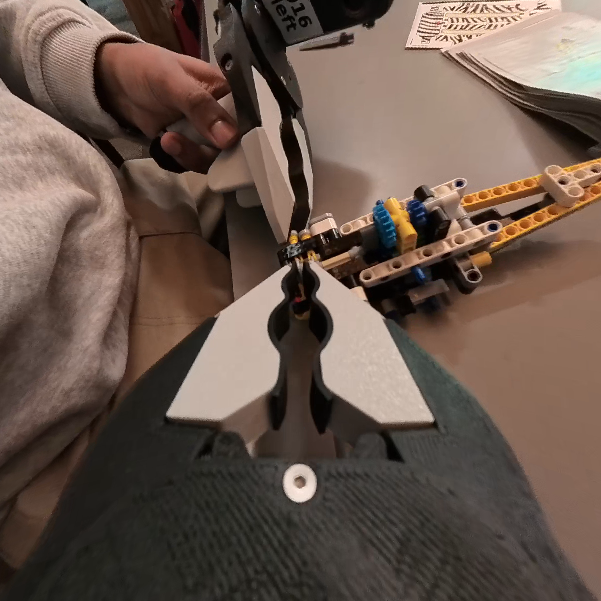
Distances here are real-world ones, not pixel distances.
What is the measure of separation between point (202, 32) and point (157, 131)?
1.081ft

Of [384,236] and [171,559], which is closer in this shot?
[171,559]

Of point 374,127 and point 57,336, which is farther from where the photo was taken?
point 374,127

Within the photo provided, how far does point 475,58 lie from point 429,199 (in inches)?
9.42

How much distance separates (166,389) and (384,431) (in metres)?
0.054

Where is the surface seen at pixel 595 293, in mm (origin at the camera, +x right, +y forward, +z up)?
(171, 162, 5)

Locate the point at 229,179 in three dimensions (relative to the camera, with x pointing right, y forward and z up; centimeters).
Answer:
(-4.6, 17.7, 7.9)

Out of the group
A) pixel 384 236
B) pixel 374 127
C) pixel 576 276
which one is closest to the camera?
pixel 384 236

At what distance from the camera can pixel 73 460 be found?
186 mm

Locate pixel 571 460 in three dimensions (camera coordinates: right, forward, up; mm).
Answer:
(126, 134, -73)

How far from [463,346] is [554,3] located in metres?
0.410

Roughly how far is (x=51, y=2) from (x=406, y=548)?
1.210 ft

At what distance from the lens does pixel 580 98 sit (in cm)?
19.4

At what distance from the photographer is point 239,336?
0.288 feet

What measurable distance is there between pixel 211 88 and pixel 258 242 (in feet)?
0.376

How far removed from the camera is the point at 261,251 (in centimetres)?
20.9

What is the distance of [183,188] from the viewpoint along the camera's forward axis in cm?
29.7

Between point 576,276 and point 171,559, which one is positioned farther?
point 576,276

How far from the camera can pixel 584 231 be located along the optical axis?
178mm

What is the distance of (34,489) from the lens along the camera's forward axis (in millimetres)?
178

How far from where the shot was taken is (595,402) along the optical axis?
0.141 metres

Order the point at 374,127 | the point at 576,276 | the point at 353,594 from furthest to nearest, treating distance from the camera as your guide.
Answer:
the point at 374,127 > the point at 576,276 > the point at 353,594

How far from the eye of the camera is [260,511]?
4.8cm
